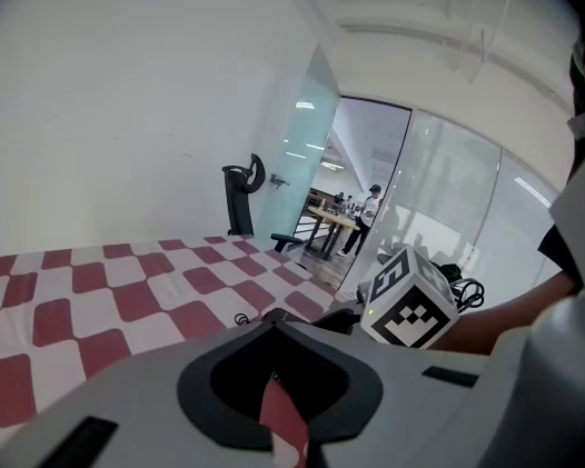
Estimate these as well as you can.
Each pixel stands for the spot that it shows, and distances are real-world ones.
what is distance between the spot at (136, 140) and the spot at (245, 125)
about 702 millimeters

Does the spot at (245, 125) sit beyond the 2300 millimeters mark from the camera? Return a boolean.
false

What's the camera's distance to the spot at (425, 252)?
about 1681 millimeters

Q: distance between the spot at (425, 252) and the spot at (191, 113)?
about 2417 millimeters

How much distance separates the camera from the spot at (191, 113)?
about 698 millimeters

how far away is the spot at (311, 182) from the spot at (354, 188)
about 1518 millimeters

